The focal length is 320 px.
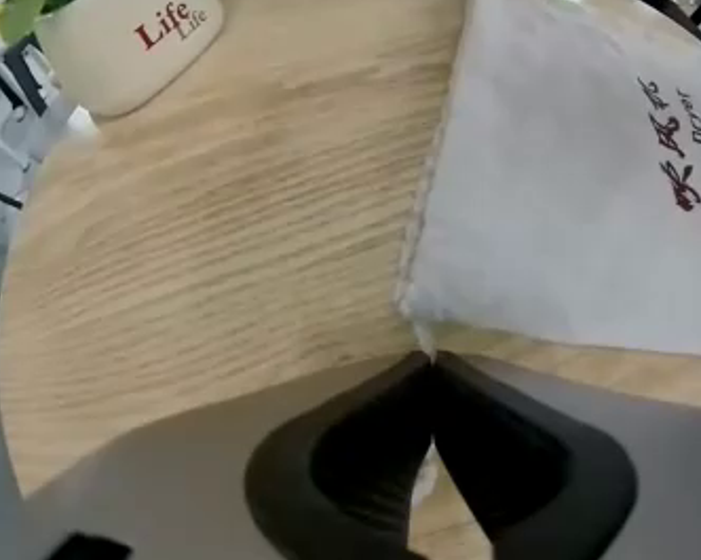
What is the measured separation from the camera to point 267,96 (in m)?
0.165

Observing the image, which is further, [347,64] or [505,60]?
[347,64]

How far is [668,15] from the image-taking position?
0.441 m

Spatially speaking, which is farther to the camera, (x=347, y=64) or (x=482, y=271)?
(x=347, y=64)

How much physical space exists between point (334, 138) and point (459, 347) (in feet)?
0.366

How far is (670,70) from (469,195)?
0.212 m

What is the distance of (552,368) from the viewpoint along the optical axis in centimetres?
10.6

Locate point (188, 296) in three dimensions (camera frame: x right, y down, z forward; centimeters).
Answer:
(-6.8, 0.9, 13.8)

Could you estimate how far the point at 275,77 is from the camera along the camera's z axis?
16.9 cm

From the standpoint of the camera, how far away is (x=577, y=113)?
0.124 m

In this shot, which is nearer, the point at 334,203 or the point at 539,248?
the point at 539,248

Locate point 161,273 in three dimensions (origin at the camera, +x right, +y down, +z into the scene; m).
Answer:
(-0.085, 0.000, 0.143)

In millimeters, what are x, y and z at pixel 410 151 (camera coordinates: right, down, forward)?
(27, -60, 140)

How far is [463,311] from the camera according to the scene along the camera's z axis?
4.20 inches

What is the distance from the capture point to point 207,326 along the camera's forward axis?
13.3 cm

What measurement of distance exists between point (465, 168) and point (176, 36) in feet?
0.653

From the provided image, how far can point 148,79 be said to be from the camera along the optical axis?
0.549ft

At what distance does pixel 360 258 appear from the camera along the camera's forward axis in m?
0.130

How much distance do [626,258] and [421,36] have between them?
18.0 cm

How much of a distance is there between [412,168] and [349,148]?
0.033 metres

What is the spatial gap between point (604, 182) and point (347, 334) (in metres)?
0.132
